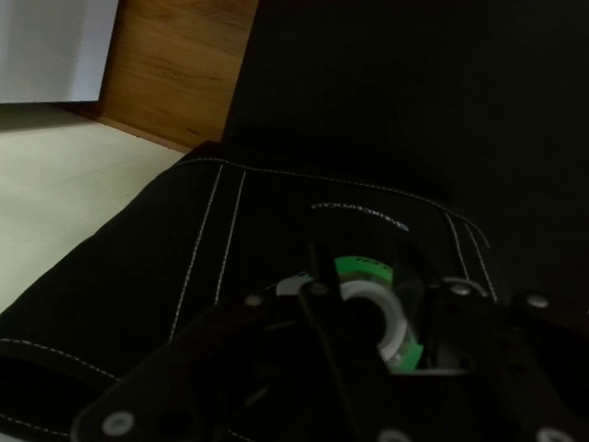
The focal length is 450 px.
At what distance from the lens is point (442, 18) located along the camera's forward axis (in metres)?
0.546

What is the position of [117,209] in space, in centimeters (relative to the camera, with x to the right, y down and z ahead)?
(-25.8, -1.7, 64.6)

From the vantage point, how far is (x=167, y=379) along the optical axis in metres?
0.090

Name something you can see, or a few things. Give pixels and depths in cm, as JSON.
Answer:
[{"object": "black chair", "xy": [466, 80], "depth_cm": 56.2}, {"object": "black bag", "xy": [129, 282], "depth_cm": 28.0}]

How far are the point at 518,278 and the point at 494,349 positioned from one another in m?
0.597

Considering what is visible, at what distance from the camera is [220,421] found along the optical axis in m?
0.103

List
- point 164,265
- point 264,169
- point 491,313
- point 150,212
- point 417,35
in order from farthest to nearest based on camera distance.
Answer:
point 417,35, point 264,169, point 150,212, point 164,265, point 491,313

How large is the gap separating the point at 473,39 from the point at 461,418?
55.9cm

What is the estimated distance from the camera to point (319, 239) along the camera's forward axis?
0.352 m

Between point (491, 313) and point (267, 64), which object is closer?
point (491, 313)

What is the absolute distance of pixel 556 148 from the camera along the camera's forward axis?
0.570 m

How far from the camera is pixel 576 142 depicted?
1.855 ft

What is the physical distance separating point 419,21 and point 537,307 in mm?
512

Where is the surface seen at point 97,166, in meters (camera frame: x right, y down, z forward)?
(-0.350, -0.098, 0.789)

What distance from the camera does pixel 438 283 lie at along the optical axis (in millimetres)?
135

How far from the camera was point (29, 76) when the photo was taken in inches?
30.66

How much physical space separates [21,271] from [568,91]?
0.638 m

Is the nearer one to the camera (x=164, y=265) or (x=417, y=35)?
(x=164, y=265)
